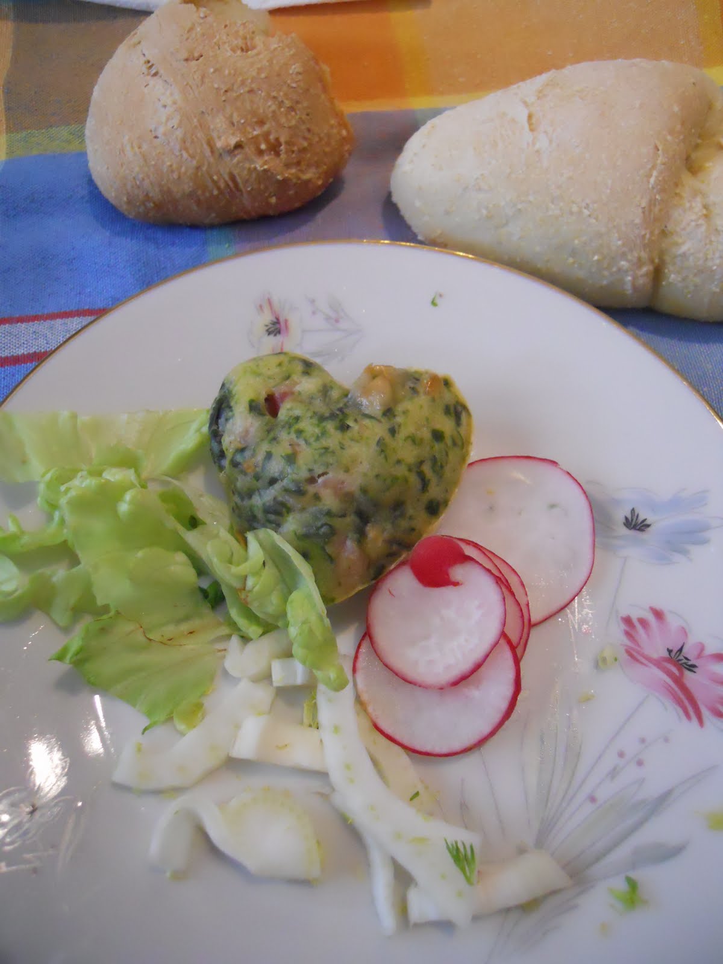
Judging by the image, how wide do you think the sliced fennel at (391, 812) is (cm)? About 1.1 cm
The heart-shaped green flan width (cm)? About 6.0 cm
How long is it, the sliced fennel at (391, 812) (cm)? About 5.8 cm
hey which is further back, the sliced radish at (528, 525) or the sliced fennel at (391, 812) The sliced radish
